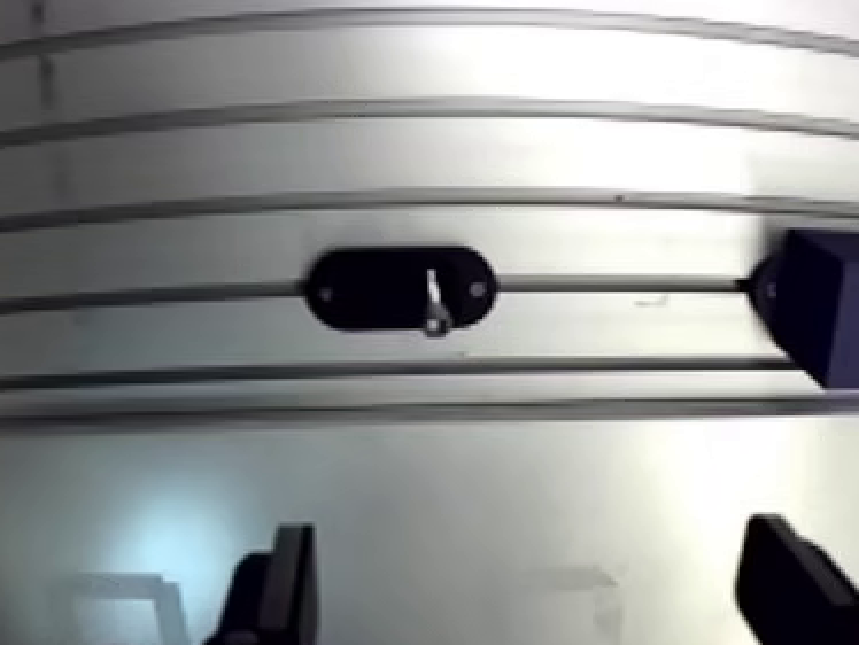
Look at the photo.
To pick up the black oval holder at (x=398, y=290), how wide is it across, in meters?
0.045 meters

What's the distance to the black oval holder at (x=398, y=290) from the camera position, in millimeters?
472 millimeters

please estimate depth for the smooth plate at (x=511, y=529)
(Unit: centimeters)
55.1 centimeters

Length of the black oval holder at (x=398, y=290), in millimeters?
107 millimeters

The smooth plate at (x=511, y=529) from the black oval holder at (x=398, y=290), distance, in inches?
6.9 inches

